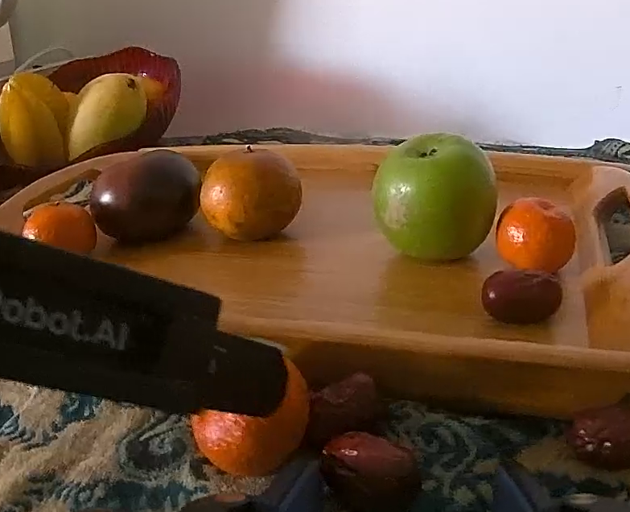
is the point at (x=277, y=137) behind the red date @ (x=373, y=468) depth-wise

Yes

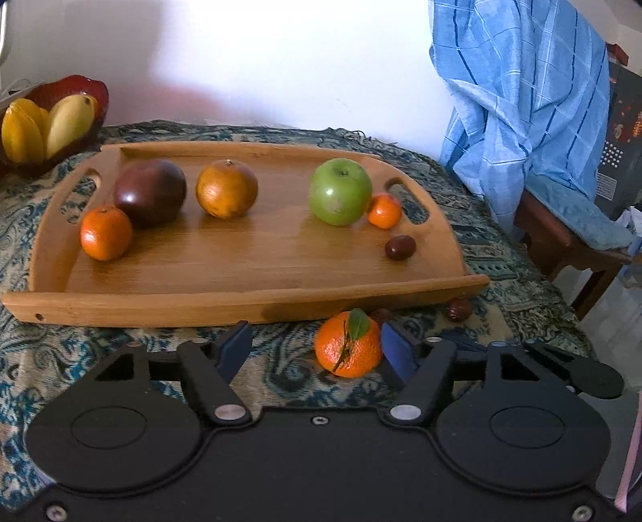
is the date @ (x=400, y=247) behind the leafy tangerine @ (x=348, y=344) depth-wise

Yes

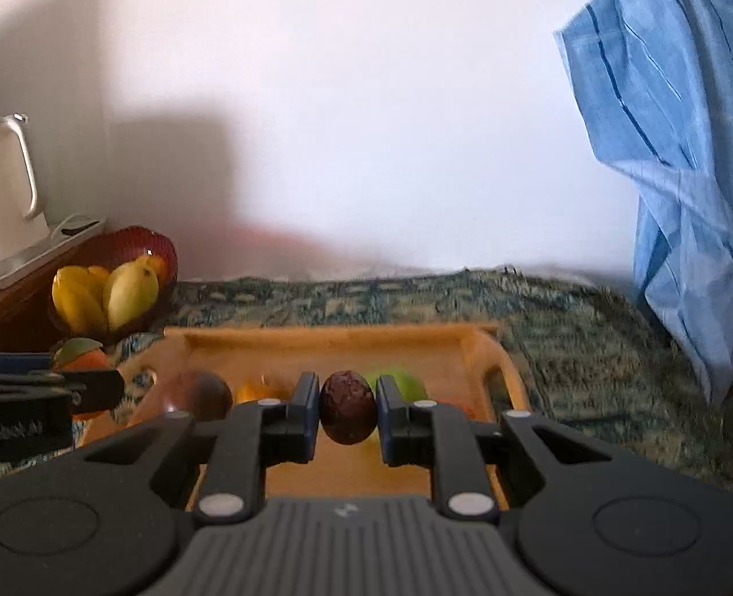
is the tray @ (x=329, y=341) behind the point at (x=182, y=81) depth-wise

No

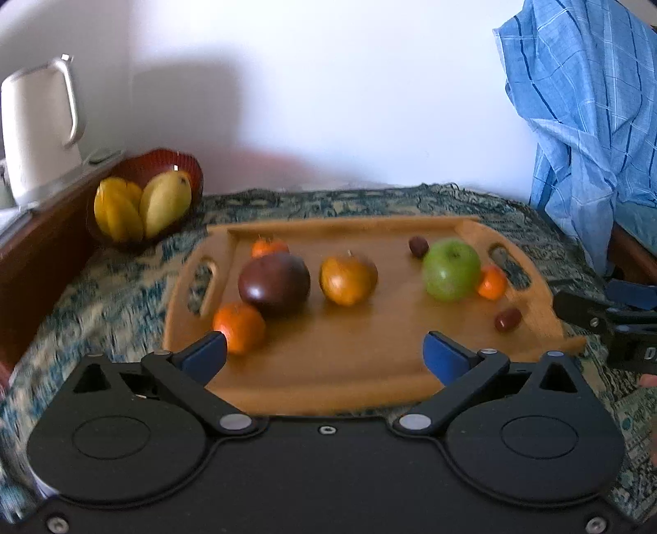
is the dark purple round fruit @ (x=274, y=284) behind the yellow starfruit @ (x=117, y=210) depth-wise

No

